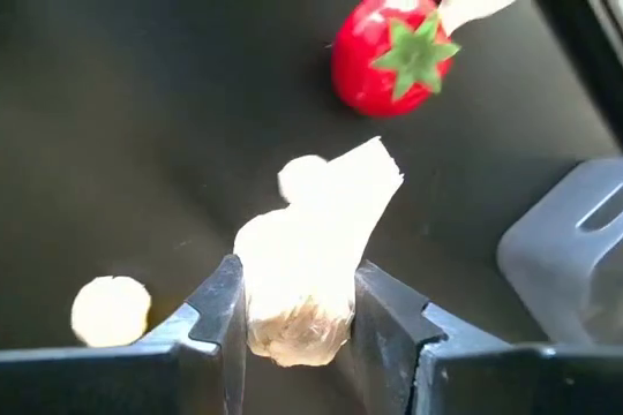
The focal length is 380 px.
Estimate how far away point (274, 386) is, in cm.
28.4
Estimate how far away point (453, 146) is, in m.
0.284
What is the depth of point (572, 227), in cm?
24.9
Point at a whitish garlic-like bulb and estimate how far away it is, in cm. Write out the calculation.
Position in the image: (112, 304)
Opposite edges: (72, 311), (148, 311)
Size in pixels = 148 - 72 = 76 px
Actual size ≈ 4.5 cm
Depth = focal length * actual size / size in pixels = 380 * 4.5 / 76 = 22.5 cm
